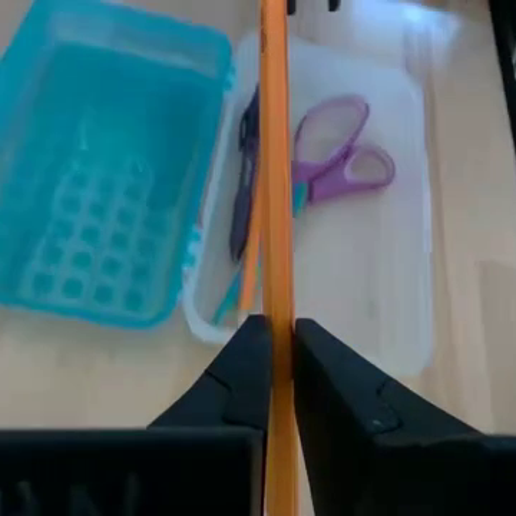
[request] Which way does the purple-handled scissors travel if it's shoved outward, away from the photo's middle, right or left?
[reply] right
[request] The arm sets a ruler down so it separates the blue lid from the purple-handled scissors. Which side of the ruler is the purple-handled scissors on in the image, right or left?
[reply] right
